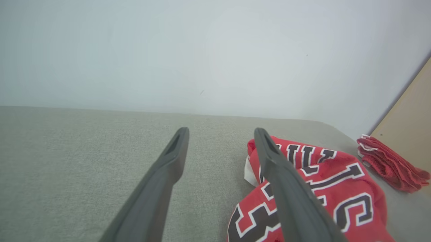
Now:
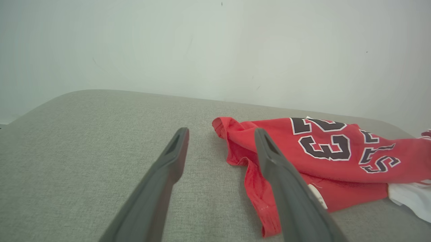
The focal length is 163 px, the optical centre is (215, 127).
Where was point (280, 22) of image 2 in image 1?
[225, 24]
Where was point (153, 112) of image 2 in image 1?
[39, 141]
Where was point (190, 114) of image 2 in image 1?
[99, 140]
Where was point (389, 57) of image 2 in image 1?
[326, 68]
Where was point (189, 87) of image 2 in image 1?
[120, 93]
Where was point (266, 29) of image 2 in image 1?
[210, 30]
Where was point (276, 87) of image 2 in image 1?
[223, 95]
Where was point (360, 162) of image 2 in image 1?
hidden
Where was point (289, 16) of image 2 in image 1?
[234, 19]
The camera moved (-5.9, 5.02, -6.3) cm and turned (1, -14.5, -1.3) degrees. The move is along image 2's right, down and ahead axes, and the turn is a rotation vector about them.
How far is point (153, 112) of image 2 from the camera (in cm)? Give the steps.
Same point in image 1: (39, 141)
Lens distortion: too large to triangulate
Depth ≈ 33.4 cm
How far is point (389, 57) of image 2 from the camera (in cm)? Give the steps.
Same point in image 1: (326, 68)
Lens distortion: too large to triangulate
Depth ≈ 59.8 cm
